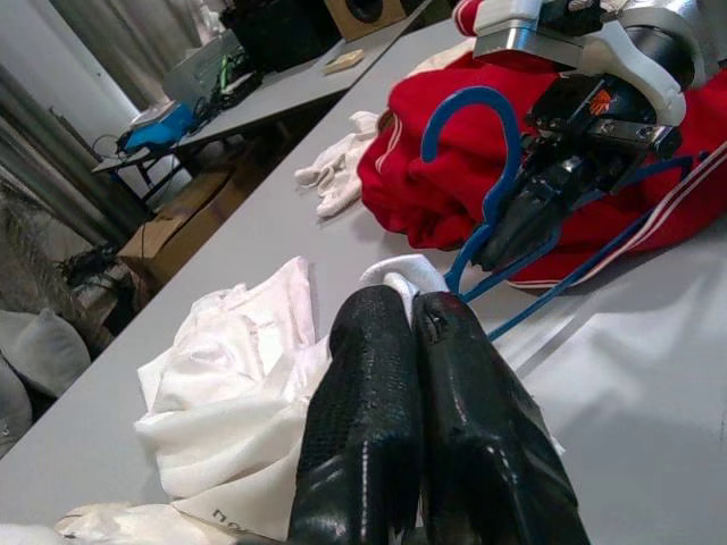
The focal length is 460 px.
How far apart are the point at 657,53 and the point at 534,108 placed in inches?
2.32

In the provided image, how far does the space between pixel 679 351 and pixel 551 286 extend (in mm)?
84

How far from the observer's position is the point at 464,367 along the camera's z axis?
6.6 cm

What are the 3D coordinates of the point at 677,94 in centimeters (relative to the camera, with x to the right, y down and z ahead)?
(14.7, -8.4, 22.1)

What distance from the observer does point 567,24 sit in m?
0.21

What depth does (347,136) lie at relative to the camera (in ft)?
2.27

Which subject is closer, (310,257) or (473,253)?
(473,253)

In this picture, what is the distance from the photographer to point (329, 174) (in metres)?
0.65

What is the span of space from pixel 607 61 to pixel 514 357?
17.7cm

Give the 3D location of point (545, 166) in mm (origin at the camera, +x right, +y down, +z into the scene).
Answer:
(92, -54, 239)

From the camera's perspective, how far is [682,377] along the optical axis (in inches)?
9.67

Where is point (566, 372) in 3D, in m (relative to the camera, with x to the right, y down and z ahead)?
(0.119, 0.061, 0.278)

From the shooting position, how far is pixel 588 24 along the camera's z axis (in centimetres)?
20.4

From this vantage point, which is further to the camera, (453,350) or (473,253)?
(473,253)

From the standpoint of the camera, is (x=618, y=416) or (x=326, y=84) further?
(x=326, y=84)

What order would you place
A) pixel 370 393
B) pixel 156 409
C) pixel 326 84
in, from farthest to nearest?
pixel 326 84 → pixel 156 409 → pixel 370 393

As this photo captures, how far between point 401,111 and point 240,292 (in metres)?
0.27

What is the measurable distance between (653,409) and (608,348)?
0.04 meters

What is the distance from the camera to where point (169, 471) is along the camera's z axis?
32.4 centimetres

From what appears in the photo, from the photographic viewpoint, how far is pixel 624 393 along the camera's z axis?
25.4 centimetres

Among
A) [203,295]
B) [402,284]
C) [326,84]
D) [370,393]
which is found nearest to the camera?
[370,393]

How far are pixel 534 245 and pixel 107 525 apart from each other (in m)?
0.30

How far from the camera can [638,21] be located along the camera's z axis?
0.23 meters
